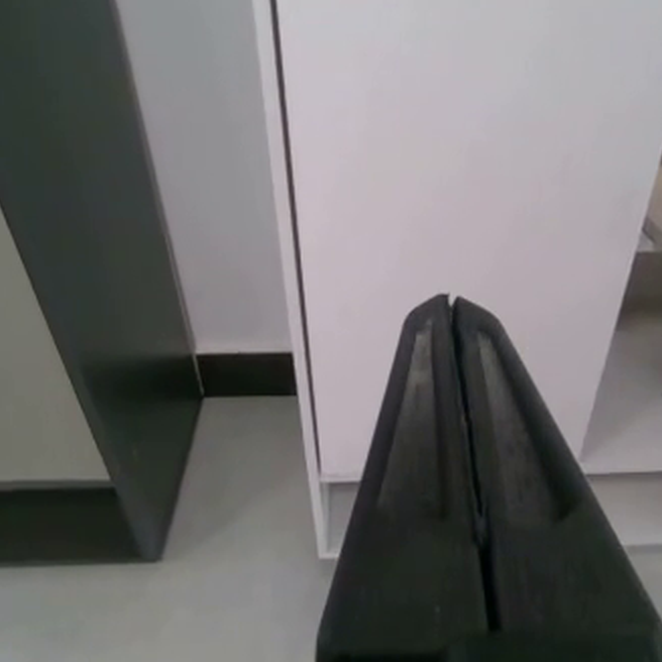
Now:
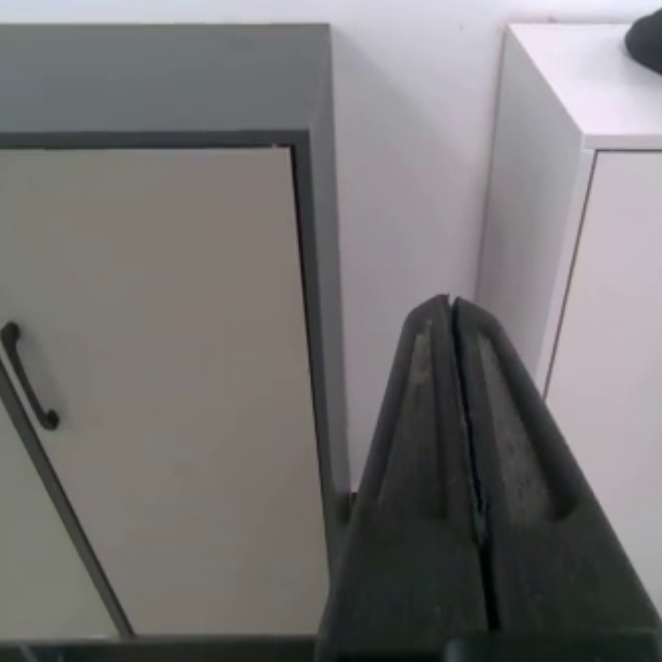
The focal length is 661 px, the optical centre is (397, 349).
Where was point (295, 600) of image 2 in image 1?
[40, 427]
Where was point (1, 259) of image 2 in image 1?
out of view
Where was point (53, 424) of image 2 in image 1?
out of view
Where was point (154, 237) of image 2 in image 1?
out of view
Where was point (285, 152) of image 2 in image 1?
out of view
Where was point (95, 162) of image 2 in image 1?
out of view
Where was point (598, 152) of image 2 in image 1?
out of view
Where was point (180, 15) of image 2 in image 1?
out of view
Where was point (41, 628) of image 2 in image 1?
out of view
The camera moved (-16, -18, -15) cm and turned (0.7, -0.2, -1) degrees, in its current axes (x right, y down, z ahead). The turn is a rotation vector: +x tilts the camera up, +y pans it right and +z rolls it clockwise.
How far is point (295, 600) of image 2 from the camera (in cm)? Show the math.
Match in image 1: (40, 427)
Lens distortion: small
Corrected for the turn = (40, 427) rotated by (-0.7, 0.2, 1) degrees = (41, 429)
Shift in x = 41 - 295 = -254 px
Pixels from centre = 41 - 397 = -356 px
Depth = (focal length * move right - pixels from centre * move ahead) / shift = (661 * (-16) - (-356) * (-15)) / (-254) = (-10576 - 5340) / (-254) = -15916 / (-254) = 62.7 cm
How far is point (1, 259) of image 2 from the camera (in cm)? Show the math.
Match in image 1: out of view, so can't triangulate
Depth: about 37.5 cm
